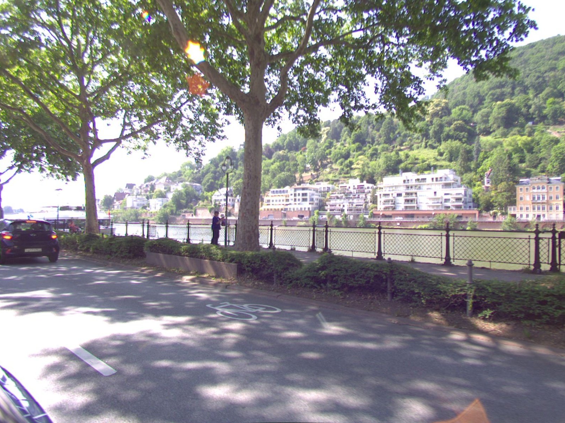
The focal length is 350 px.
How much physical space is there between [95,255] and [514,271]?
1429 centimetres

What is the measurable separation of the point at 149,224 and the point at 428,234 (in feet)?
58.0

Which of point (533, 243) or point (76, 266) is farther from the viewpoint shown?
point (76, 266)

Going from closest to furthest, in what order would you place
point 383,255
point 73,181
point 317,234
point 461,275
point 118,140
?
1. point 461,275
2. point 383,255
3. point 317,234
4. point 118,140
5. point 73,181

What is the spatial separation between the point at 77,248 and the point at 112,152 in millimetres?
9166

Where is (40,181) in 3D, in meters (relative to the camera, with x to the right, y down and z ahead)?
(-30.49, -3.75, 45.04)

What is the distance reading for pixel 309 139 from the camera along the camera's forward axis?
1952 cm

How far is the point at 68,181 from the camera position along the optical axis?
45484 mm

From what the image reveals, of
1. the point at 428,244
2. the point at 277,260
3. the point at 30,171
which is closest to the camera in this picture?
the point at 277,260

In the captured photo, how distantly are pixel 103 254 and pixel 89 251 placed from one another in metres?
1.49

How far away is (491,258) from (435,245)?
157cm

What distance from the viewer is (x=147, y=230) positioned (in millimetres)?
23013

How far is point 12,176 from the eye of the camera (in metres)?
39.3

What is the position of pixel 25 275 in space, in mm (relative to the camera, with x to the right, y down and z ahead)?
(-6655, 1626, 9305)

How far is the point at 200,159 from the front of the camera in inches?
1081

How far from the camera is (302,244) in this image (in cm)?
1534

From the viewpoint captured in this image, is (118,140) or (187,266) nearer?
(187,266)

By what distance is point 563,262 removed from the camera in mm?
9329

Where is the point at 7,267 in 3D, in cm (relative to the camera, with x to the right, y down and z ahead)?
(-844, 168, 1104)

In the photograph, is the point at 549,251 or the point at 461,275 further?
the point at 549,251

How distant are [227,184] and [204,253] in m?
5.56

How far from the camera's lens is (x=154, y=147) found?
28430mm

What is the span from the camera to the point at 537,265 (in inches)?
367
